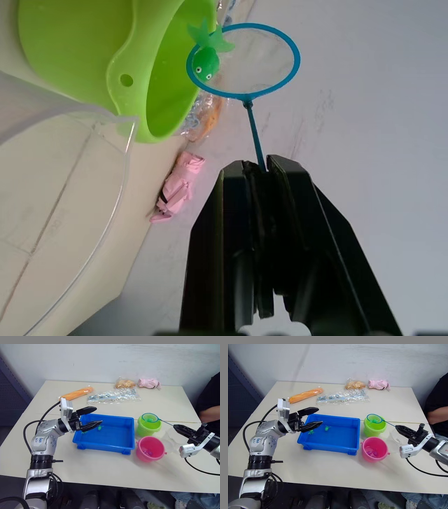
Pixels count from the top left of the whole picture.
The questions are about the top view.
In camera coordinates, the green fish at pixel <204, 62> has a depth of 8 inches.
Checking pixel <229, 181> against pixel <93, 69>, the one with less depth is pixel <229, 181>.
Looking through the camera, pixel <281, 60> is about 7 inches away.
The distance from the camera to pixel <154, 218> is 25 inches.
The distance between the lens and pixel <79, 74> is 7 inches.
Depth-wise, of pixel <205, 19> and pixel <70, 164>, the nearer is pixel <205, 19>.
